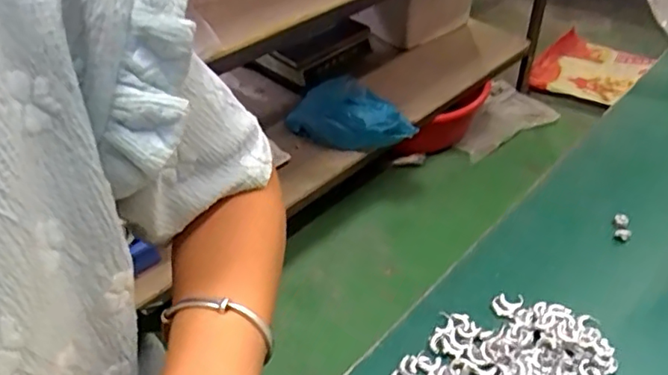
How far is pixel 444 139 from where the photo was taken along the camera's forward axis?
162.1cm

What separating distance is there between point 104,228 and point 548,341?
25.4cm

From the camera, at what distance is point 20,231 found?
207 millimetres

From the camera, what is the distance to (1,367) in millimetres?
203

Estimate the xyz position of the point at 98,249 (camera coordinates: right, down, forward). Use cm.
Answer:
(-10.6, 2.8, 26.2)

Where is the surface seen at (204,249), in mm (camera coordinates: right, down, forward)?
(-75, 36, 339)

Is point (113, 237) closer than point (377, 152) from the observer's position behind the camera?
Yes

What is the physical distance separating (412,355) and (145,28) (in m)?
0.23

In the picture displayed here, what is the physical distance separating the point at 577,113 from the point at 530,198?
4.645ft

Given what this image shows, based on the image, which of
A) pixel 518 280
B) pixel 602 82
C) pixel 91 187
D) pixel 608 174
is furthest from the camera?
pixel 602 82

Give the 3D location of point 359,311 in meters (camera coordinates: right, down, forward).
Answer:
(0.050, 0.247, 1.156)

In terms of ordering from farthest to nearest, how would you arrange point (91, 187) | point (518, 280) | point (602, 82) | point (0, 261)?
point (602, 82) → point (518, 280) → point (91, 187) → point (0, 261)

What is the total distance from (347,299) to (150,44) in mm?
998

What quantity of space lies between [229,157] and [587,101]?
5.423 feet

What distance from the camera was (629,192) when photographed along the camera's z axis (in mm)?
451

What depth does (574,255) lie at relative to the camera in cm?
40.5

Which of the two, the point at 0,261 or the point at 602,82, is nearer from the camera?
the point at 0,261

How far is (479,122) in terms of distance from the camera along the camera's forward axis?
1.67m

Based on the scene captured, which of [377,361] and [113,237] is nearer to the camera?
[113,237]

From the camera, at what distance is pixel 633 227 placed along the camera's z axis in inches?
16.56

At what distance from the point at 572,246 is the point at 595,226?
1.09 inches

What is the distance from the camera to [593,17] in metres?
2.16

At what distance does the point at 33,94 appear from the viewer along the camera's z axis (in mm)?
222
